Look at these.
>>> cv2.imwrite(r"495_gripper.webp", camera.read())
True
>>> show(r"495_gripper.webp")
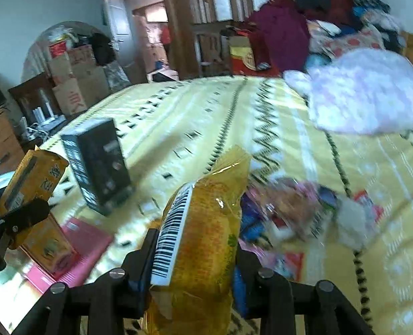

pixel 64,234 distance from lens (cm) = 25.3
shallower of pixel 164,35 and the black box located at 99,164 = black box located at 99,164
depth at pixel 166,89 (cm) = 105.5
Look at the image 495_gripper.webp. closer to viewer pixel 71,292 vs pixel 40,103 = pixel 71,292
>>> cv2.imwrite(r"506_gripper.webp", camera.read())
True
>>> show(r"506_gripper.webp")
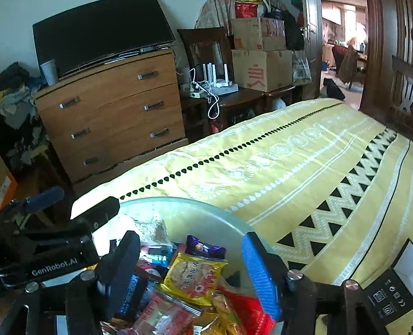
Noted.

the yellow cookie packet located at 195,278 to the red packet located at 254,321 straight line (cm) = 9.7
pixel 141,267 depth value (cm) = 26.4
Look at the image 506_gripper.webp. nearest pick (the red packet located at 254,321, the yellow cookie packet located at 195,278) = red packet
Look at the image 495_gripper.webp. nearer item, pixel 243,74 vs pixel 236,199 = pixel 236,199
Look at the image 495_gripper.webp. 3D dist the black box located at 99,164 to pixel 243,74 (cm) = 148.5
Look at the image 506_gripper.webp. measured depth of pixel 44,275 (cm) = 7.9
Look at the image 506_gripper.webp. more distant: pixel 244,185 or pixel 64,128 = pixel 64,128
